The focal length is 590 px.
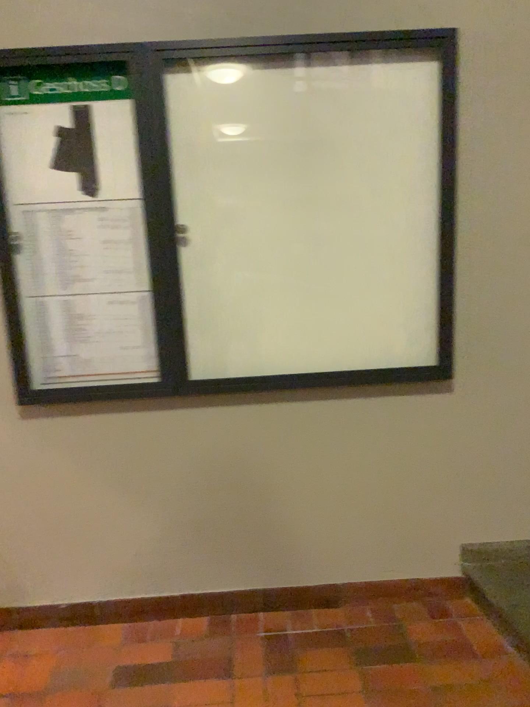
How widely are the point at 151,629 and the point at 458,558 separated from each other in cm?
117

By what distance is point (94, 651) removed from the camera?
2059 mm

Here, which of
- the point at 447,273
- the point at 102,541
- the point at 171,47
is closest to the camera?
the point at 171,47

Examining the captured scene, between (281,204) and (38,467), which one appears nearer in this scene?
(281,204)

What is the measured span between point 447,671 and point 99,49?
2250 mm

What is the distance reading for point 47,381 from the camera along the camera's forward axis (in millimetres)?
2049

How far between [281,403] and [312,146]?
2.89 feet

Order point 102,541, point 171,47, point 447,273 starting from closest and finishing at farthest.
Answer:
1. point 171,47
2. point 447,273
3. point 102,541

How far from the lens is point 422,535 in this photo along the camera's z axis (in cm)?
222

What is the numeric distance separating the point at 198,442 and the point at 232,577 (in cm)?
55

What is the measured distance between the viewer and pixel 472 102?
1927 millimetres

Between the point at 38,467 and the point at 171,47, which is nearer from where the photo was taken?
the point at 171,47

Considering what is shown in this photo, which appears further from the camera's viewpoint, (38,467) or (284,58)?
(38,467)

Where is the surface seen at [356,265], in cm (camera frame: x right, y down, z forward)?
(32, -28, 202)

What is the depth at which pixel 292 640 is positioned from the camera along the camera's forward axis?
206 centimetres

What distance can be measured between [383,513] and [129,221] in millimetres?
1396

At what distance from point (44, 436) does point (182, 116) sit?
119 cm

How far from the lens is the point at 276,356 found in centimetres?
207

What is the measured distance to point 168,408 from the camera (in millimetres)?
2072

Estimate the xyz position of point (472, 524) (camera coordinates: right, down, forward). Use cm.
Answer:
(79, 68, 222)

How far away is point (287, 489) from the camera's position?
7.11ft

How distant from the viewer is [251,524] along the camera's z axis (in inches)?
86.1

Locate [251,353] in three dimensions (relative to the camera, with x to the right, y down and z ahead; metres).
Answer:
(-0.04, 0.03, 2.06)
